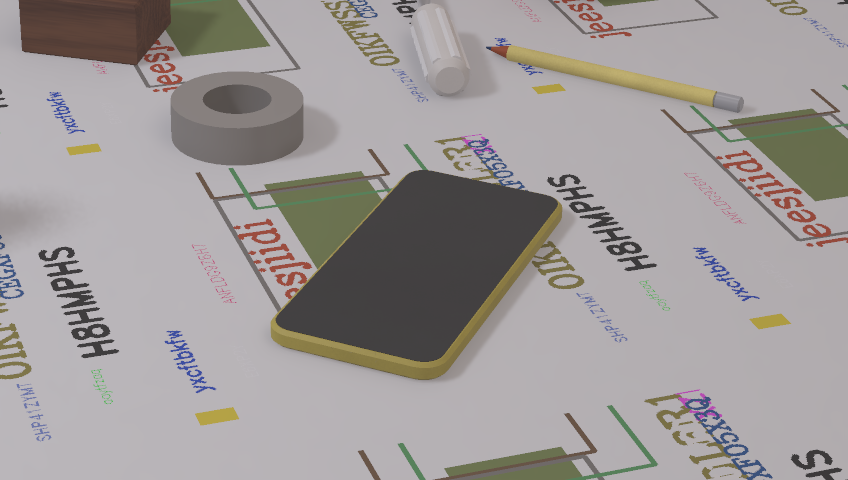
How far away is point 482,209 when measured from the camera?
95.8 centimetres

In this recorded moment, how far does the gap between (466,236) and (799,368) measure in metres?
0.16

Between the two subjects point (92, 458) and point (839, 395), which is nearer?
point (92, 458)

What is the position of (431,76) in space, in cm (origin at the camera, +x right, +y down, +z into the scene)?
(0.4, -7.9, 106.7)

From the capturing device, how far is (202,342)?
34.28 inches

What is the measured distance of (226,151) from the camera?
1.00 metres

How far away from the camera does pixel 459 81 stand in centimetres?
106.9

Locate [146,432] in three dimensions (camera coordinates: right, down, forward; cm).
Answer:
(-10.3, 7.1, 81.4)

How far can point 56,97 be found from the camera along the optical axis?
1063mm

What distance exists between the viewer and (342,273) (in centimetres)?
90.5

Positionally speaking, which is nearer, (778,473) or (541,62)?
(778,473)

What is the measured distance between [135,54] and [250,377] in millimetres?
295

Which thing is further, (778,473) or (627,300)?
(627,300)

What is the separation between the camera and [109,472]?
0.79 m

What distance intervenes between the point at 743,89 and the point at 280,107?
0.783ft

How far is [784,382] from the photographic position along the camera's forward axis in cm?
85.7

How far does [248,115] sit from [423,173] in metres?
0.09
